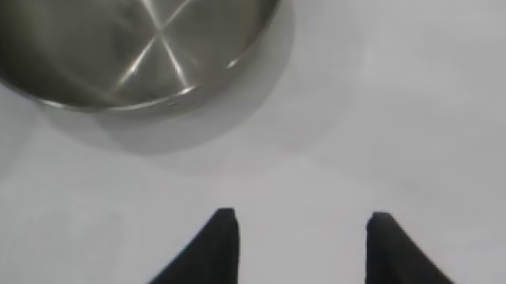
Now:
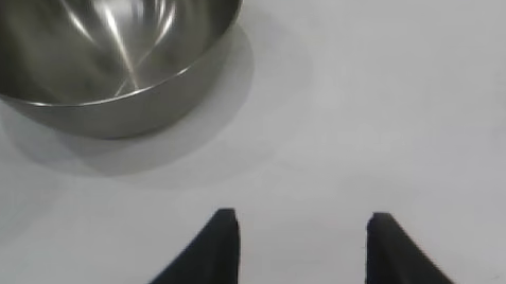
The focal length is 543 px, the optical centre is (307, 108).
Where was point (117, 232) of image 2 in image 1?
[146, 224]
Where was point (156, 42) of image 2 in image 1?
out of view
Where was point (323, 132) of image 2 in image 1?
[364, 126]
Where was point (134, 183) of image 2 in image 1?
[164, 169]
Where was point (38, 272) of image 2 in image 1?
[71, 260]
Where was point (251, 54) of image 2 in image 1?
[294, 18]
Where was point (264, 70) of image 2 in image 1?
[306, 40]
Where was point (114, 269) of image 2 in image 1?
[143, 264]
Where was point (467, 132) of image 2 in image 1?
out of view
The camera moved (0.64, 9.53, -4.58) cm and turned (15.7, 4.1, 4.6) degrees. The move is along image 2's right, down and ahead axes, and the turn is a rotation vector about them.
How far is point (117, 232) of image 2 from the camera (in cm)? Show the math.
In image 1: (146, 224)
Lens distortion: small
Corrected for the turn = (146, 224) rotated by (-15.7, -4.1, -4.6) degrees = (100, 416)
Disparity in y = 416 − 232 = 184 px
Pixels from centre = 416 − 108 = 308 px
Depth = (focal length × move down − pixels from centre × move ahead) ÷ disparity = (543 × 9.53 − 308 × (-4.58)) ÷ 184 = (5174.79 − (-1410.64)) ÷ 184 = 6585.43 ÷ 184 = 35.8 cm
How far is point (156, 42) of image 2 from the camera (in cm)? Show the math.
In image 1: out of view, so can't triangulate
Depth ≈ 47.6 cm
